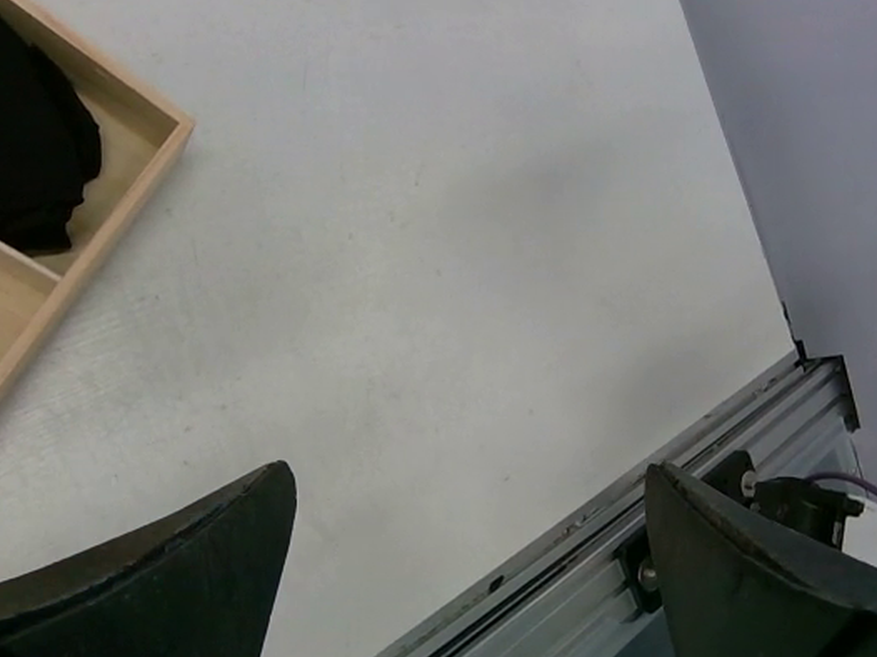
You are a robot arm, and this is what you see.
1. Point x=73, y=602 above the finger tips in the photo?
no
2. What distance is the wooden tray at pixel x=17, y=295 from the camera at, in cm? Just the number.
34.4
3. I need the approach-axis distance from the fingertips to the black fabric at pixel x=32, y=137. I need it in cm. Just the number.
21.5
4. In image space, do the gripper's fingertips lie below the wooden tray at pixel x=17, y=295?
yes
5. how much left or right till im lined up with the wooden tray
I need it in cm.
left by 25.0
